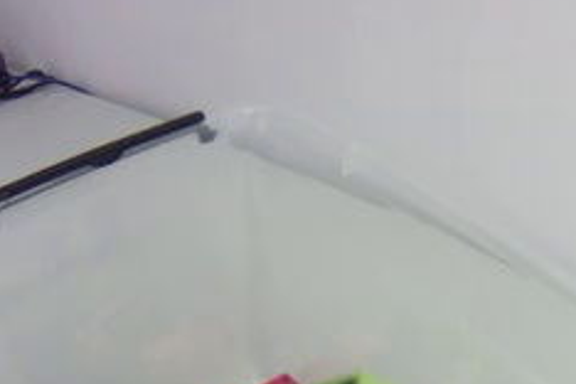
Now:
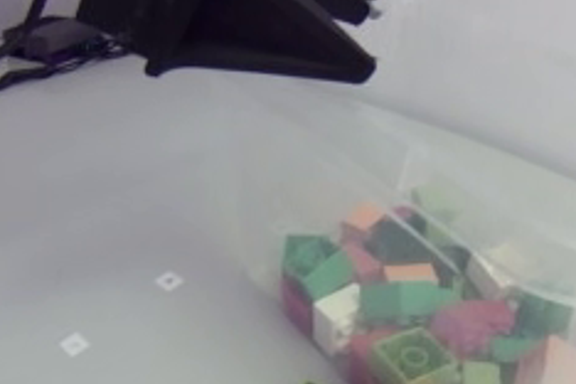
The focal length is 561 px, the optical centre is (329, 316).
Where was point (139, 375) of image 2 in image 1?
out of view
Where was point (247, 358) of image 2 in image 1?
out of view
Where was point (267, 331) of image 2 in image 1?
out of view
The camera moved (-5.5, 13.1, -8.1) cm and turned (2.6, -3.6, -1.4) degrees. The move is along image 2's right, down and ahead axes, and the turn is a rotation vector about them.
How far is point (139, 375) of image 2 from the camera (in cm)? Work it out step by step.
In image 1: out of view, so can't triangulate
Estimated depth ~ 32.7 cm
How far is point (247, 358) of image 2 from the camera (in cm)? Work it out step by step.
In image 1: out of view, so can't triangulate
Estimated depth ~ 34.0 cm
